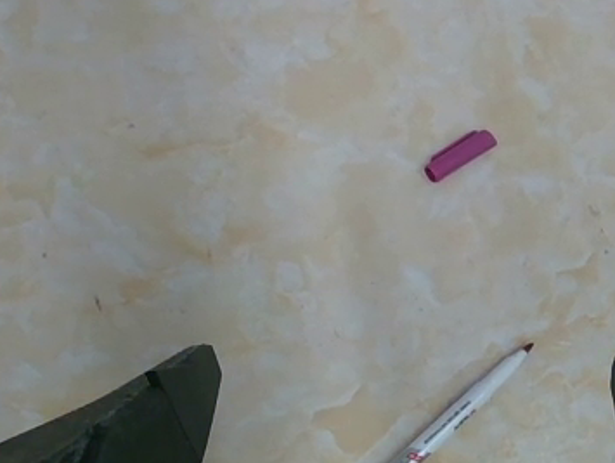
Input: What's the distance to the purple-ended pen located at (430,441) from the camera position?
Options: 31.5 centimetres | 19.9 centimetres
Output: 31.5 centimetres
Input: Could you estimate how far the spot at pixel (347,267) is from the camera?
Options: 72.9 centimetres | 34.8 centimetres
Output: 34.8 centimetres
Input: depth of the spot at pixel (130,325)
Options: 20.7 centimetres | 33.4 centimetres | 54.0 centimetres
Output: 33.4 centimetres
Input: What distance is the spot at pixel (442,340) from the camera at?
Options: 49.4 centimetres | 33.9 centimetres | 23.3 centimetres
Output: 33.9 centimetres
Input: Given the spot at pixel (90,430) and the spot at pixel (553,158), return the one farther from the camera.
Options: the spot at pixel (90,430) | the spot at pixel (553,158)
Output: the spot at pixel (553,158)
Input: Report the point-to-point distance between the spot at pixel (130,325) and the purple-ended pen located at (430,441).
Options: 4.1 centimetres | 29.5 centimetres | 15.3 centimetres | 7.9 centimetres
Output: 15.3 centimetres
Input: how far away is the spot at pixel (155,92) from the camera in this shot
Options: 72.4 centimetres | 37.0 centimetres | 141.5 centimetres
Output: 37.0 centimetres
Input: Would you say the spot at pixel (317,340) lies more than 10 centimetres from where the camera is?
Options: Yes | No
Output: Yes
